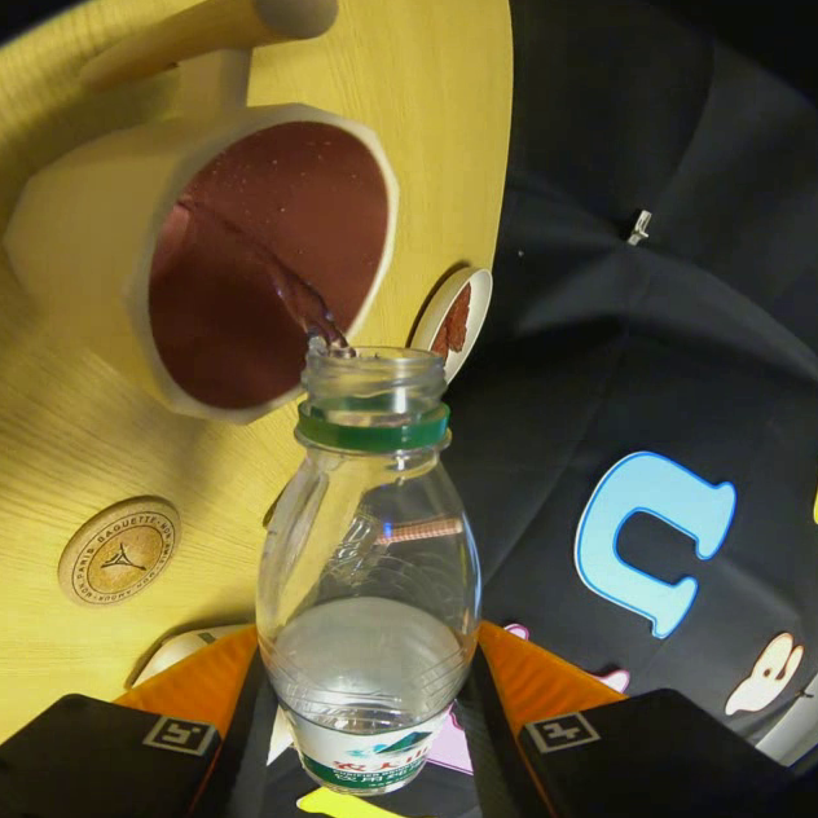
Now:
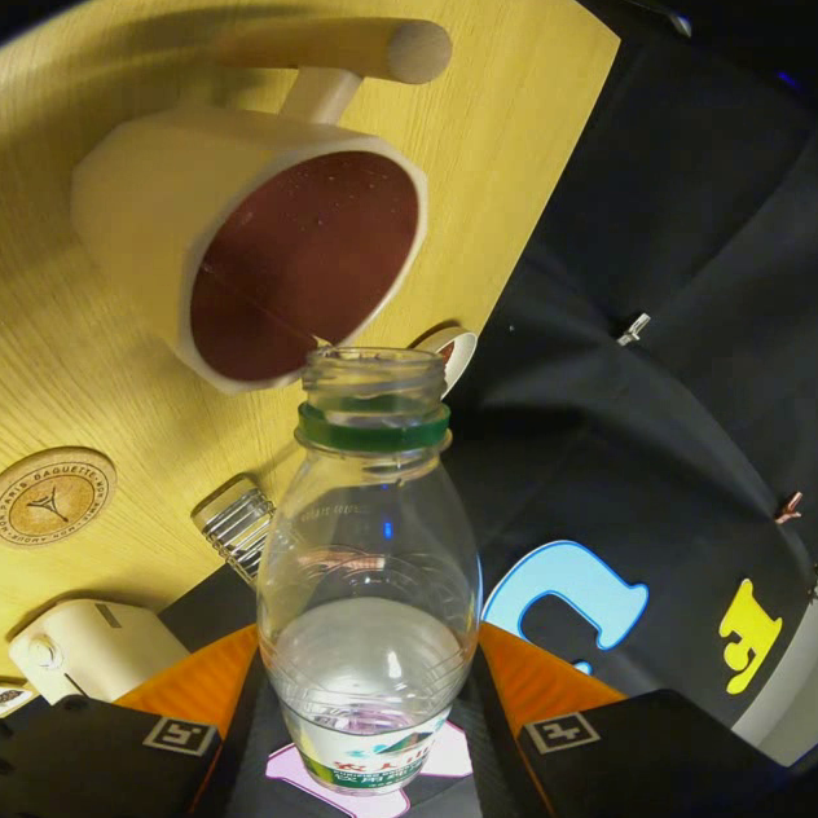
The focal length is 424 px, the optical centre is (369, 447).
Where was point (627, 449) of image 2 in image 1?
[672, 349]
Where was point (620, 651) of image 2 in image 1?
[722, 558]
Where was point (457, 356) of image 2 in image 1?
[477, 295]
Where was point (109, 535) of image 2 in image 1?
[189, 568]
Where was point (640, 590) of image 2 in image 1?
[726, 489]
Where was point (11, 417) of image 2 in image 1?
[54, 494]
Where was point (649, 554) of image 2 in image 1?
[725, 449]
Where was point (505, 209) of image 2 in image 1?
[468, 139]
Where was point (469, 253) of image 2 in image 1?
[450, 192]
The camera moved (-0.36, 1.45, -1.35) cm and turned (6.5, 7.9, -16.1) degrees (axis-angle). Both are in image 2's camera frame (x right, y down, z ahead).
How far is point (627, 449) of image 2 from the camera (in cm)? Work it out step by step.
In image 1: (672, 349)
Lens distortion: too large to triangulate
Depth ≈ 81.7 cm
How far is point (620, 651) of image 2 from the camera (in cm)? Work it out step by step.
In image 1: (722, 558)
Lens distortion: too large to triangulate
Depth ≈ 59.9 cm
